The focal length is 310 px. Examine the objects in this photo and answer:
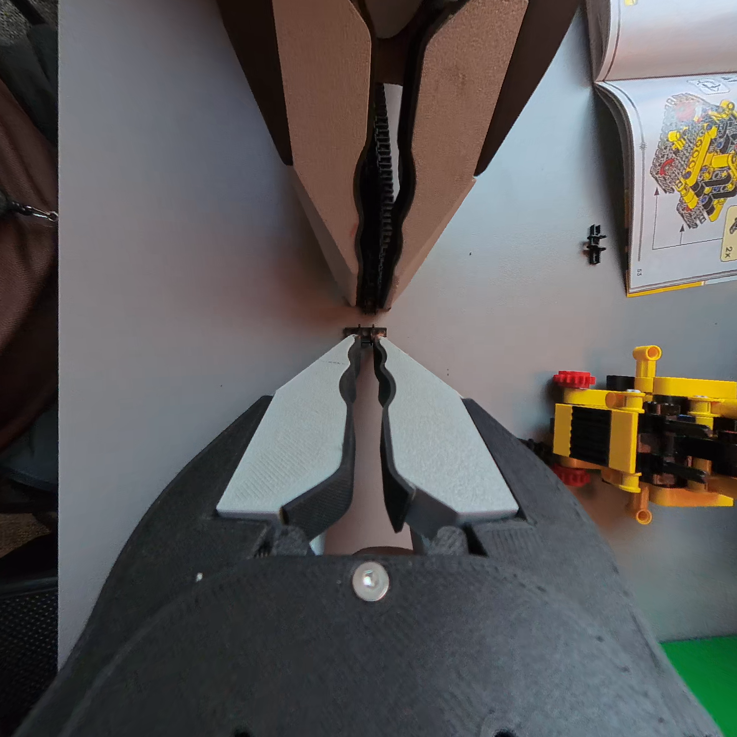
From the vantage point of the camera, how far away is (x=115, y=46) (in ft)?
0.47

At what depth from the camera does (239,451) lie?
0.254 ft

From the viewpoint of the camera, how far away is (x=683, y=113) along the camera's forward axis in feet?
0.52

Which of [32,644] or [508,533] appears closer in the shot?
[508,533]

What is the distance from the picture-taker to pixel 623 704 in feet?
0.13

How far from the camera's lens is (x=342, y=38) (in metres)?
0.08

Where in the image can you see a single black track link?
[366,331]

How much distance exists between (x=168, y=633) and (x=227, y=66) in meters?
0.21

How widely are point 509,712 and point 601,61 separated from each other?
0.867 feet

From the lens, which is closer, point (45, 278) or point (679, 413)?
point (679, 413)

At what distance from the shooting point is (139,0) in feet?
0.47

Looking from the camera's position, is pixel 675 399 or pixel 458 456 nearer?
pixel 458 456

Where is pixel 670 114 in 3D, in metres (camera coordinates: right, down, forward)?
(0.155, -0.130, 0.159)

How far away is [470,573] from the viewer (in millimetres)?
51

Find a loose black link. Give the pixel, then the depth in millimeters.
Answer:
(595, 244), 169 millimeters

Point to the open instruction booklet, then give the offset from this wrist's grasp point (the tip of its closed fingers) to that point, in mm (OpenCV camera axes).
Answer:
(678, 179), offset (163, -85, 10)

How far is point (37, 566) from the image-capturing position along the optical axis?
20.4 cm

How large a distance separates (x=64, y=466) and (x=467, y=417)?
0.18 m

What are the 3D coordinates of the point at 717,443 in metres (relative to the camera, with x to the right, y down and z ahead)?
(0.131, 0.028, 0.116)

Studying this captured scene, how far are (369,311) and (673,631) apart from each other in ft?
0.81
